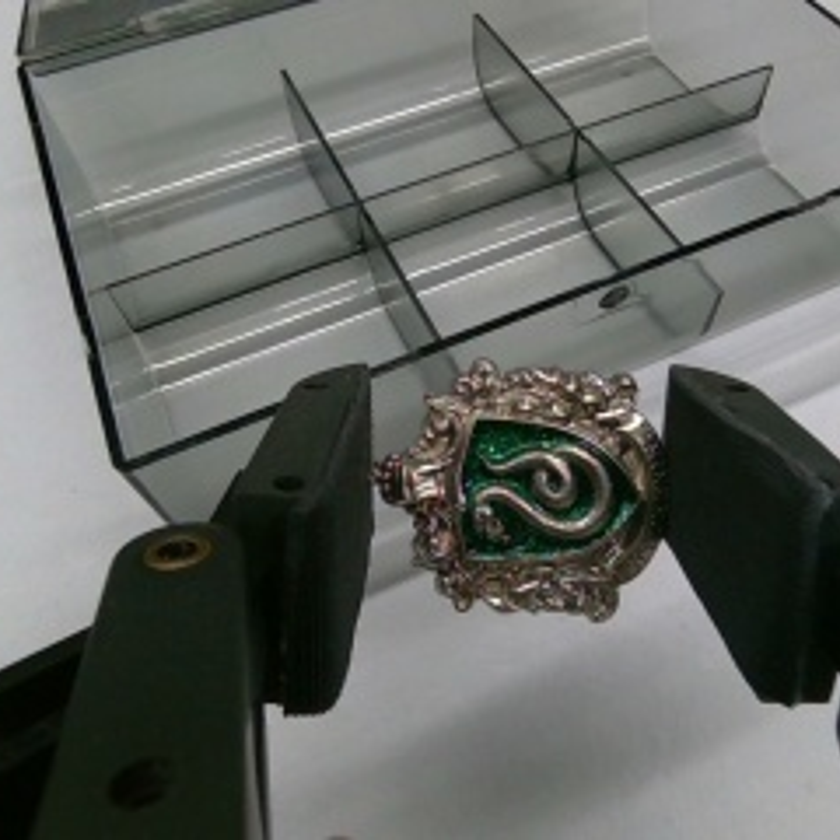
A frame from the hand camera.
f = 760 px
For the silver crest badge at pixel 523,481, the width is 3.6 cm.
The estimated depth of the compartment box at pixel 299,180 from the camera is 21.7 cm.
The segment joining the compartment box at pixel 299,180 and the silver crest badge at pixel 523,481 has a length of 15.7 cm.
